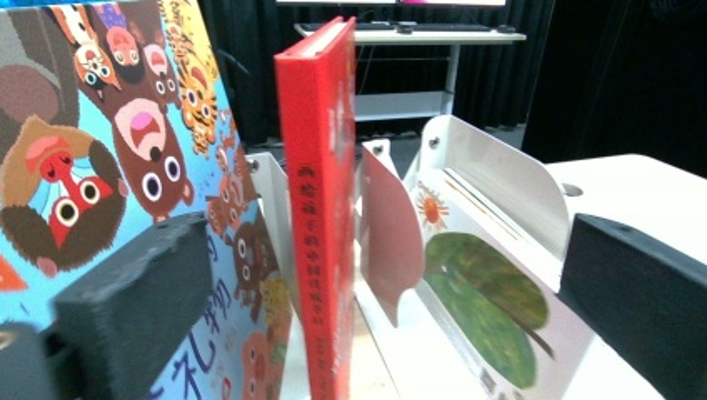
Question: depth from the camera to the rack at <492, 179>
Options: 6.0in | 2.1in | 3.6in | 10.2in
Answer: 10.2in

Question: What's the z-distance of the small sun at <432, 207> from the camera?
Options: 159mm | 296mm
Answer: 296mm

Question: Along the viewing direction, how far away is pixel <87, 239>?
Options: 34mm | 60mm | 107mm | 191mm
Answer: 107mm

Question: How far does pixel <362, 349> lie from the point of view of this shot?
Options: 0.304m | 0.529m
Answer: 0.304m

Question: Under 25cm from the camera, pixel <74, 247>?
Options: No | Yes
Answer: Yes

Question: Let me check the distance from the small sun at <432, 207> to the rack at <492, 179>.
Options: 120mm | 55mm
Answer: 55mm

